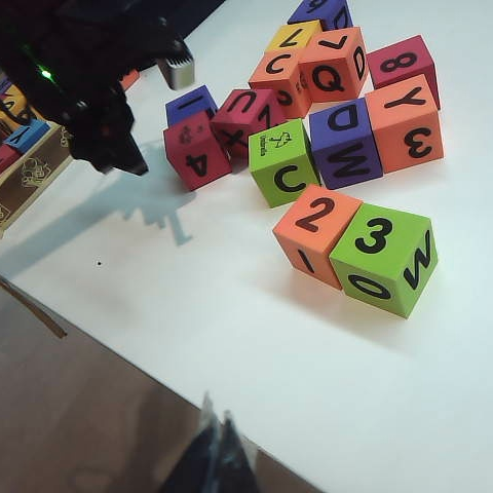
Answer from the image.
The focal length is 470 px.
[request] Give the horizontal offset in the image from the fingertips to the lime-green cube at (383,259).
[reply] 8 cm right.
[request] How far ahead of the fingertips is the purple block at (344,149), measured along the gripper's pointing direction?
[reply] ~30 cm.
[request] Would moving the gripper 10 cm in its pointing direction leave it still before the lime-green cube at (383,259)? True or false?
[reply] True.
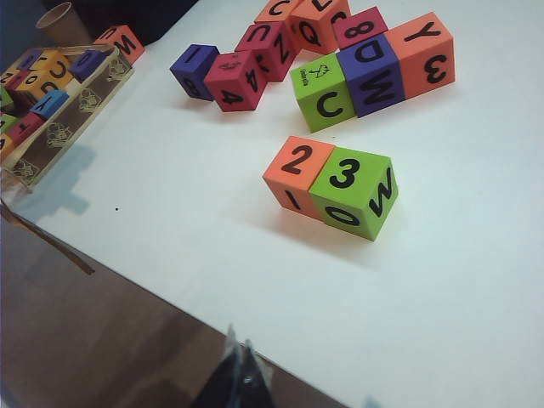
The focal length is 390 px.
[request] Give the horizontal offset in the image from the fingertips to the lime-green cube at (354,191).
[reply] 6 cm right.
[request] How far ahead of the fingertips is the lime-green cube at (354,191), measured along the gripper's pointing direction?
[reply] ~20 cm.
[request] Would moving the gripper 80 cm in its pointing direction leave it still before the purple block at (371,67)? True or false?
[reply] False.
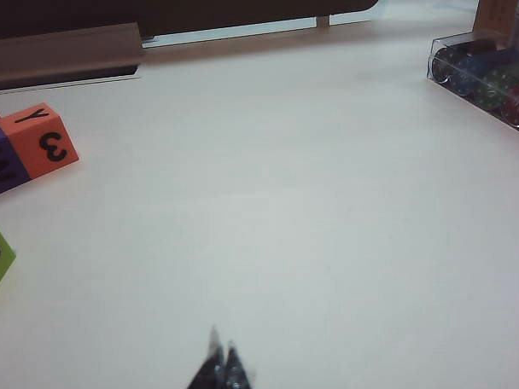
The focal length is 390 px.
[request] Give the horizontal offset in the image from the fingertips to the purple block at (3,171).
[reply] 24 cm left.
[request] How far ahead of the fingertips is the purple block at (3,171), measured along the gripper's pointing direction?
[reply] ~26 cm.
